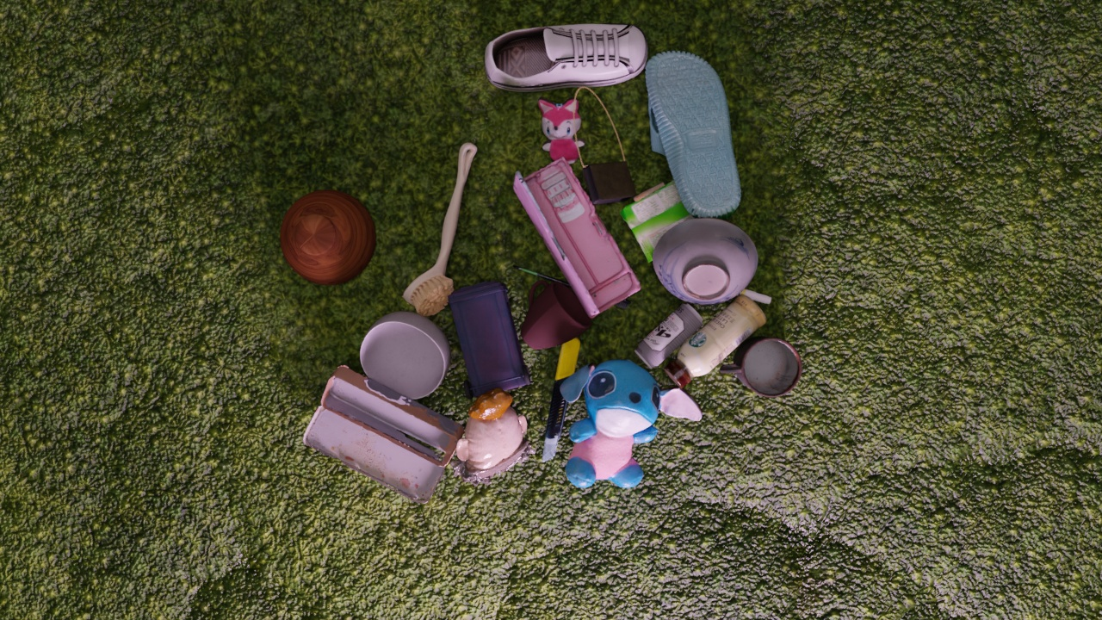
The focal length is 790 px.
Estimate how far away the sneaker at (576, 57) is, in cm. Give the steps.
Edge pixels: (484, 63), (647, 51)
Physical span parallel to the image plane ≈ 23.8 cm
Apparent span = √((647 - 484)² + (63 - 51)²) = 163 px
Distance = focal length × physical span / apparent span = 790 × 23.8 / 163 = 115.3 cm
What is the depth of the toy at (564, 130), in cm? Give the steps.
Edge pixels: (563, 103), (570, 163)
Physical span parallel to the image plane ≈ 9.0 cm
Apparent span = √((570 - 563)² + (163 - 103)²) = 60 px
Distance = focal length × physical span / apparent span = 790 × 9.0 / 60 = 118.5 cm
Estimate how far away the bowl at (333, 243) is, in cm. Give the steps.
Edge pixels: (280, 237), (375, 237)
Physical span parallel to the image plane ≈ 14.4 cm
Apparent span = 375 - 280 = 95 px
Distance = focal length × physical span / apparent span = 790 × 14.4 / 95 = 119.7 cm
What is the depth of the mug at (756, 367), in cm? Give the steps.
Edge pixels: (719, 369), (802, 369)
Physical span parallel to the image plane ≈ 12.1 cm
Apparent span = 802 - 719 = 83 px
Distance = focal length × physical span / apparent span = 790 × 12.1 / 83 = 115.2 cm
